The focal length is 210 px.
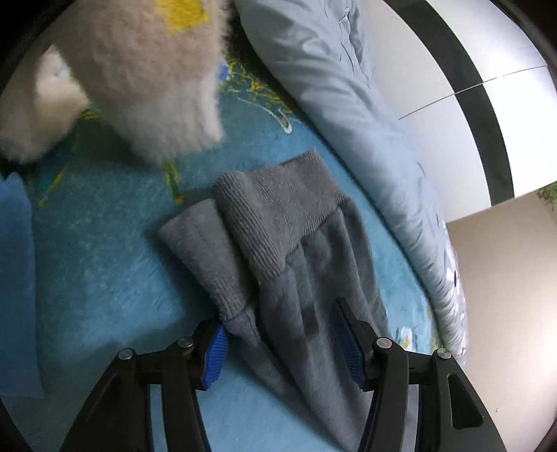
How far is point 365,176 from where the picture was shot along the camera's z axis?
281 millimetres

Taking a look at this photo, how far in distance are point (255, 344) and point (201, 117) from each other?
0.380 feet

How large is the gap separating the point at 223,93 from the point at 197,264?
0.166 m

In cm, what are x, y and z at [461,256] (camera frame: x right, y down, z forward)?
(246.8, 17.0, 219.2)

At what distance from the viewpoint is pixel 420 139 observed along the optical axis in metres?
1.144

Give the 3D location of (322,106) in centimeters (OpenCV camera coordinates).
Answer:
(5.1, -17.2, 22.6)

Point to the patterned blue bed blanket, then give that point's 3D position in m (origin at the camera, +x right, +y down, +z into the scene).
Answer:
[97,243], at (-0.091, 0.000, 0.077)

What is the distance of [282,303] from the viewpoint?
0.355 ft

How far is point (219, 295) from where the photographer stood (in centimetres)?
9.8

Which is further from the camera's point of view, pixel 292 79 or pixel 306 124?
pixel 306 124

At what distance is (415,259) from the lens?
1.204 ft

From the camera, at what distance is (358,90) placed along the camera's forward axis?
0.794 ft

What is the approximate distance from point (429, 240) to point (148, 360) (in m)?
0.449

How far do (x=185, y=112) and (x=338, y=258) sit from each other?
0.128 metres

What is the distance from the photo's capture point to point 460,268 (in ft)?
6.941

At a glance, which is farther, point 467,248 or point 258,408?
point 467,248

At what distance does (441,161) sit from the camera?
1.176 metres

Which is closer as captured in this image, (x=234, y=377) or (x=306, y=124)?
(x=234, y=377)
